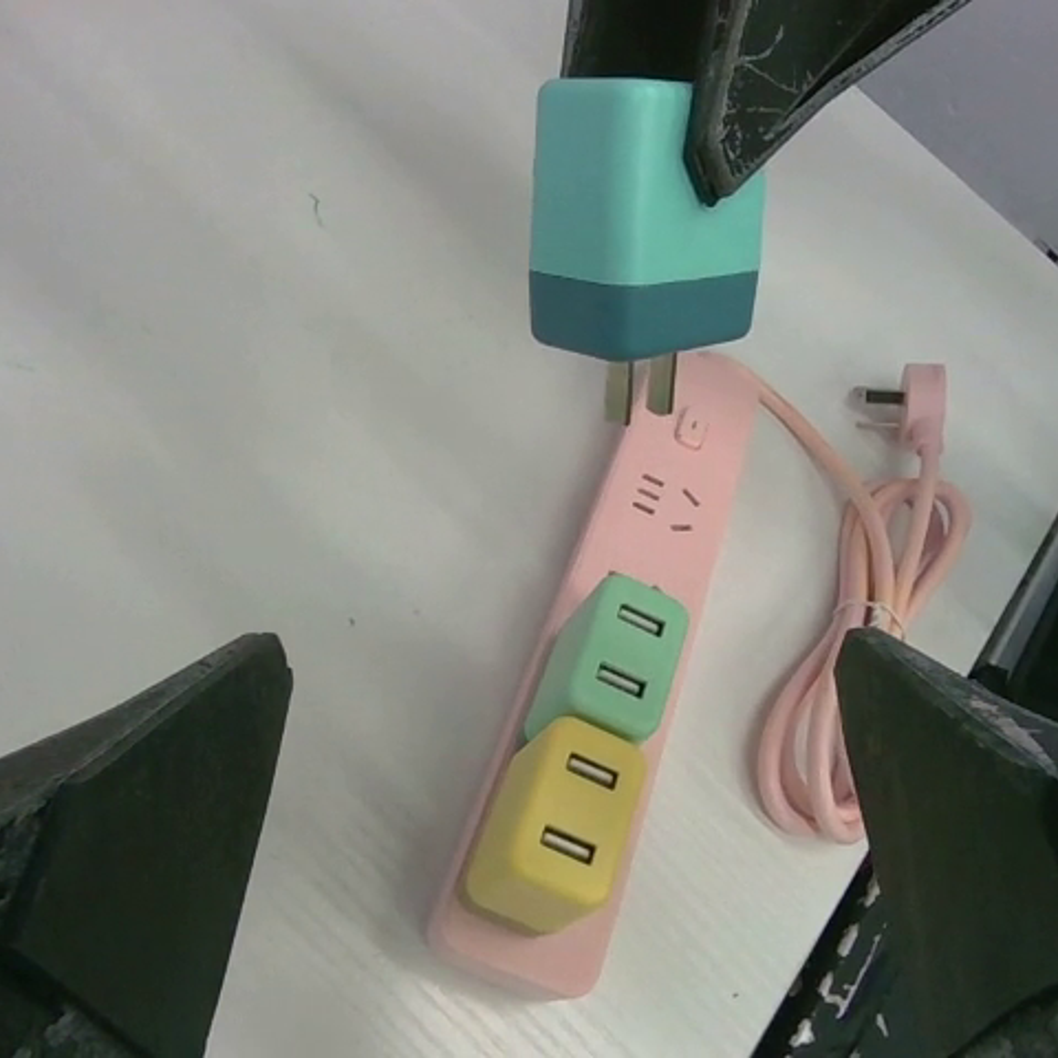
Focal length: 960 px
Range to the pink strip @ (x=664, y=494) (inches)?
12.7 inches
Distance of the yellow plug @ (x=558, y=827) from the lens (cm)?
20.7 centimetres
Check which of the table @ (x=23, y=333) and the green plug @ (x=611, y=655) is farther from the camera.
the table
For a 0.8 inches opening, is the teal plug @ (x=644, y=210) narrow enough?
no
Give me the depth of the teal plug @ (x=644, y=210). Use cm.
15.5 centimetres
